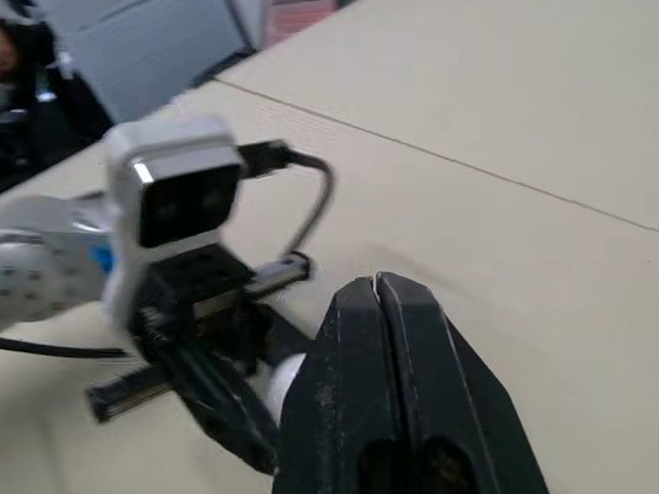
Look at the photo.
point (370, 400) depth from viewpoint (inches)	2.4
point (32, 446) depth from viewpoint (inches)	11.6
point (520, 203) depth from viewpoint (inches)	12.8
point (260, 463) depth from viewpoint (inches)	6.3
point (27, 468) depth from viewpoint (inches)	11.1
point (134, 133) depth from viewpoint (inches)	6.8
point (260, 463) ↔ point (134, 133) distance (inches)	4.8
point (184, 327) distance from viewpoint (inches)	7.7
